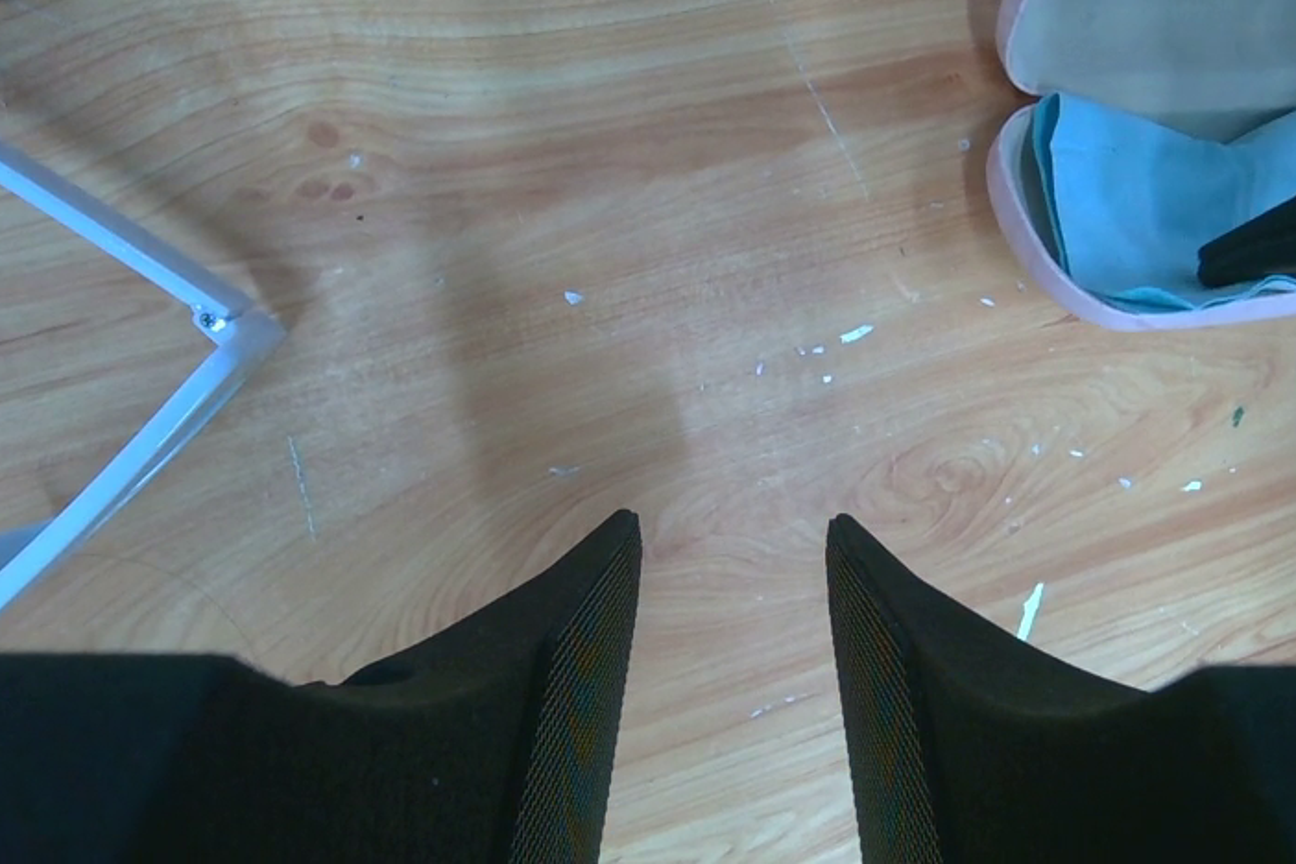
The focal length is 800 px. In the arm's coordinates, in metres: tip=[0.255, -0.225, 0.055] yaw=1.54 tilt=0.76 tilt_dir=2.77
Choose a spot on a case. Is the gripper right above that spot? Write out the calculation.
Case: pixel (1117, 89)
Going straight down, the gripper lands at: (672, 474)
Error right in the picture ~ 0.111 m
Error up in the picture ~ 0.096 m
Picture right, in the arm's axes = (cos(yaw), sin(yaw)) = (cos(1.54), sin(1.54)) = (0.031, 1.000)
Picture up, in the arm's axes = (-sin(yaw), cos(yaw)) = (-1.000, 0.031)
Move = error right * picture right + error up * picture up = 0.111 * (0.031, 1.000) + 0.096 * (-1.000, 0.031) = (-0.093, 0.114) m
Target = tip + move = (0.255, -0.225) + (-0.093, 0.114) = (0.162, -0.111) m
Length of the move = sqrt((-0.093)**2 + 0.114**2) = 0.147 m
Lined up (within 0.02 m)? 0.147 >= 0.02, so no
